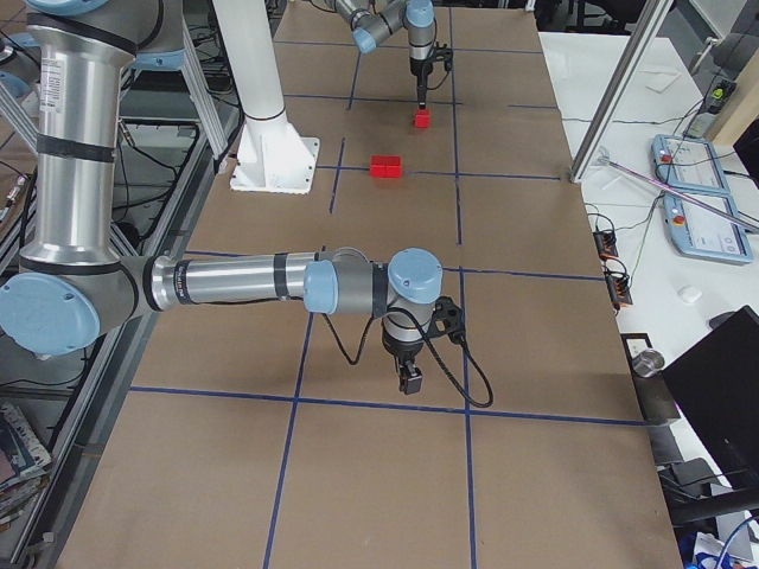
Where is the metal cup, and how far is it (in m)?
(648, 362), 1.089 m
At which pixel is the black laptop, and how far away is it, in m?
(716, 384), 0.856 m
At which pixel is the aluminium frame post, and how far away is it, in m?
(651, 19), 1.018 m
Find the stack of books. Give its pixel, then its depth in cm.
(25, 466), 151.9 cm
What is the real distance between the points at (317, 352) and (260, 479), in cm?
30.7
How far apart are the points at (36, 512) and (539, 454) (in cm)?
172.6
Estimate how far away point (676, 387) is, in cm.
98.2
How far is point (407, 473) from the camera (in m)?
0.930
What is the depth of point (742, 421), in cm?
81.4
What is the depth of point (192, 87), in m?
1.242
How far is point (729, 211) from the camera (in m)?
1.438
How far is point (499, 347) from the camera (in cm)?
110.2
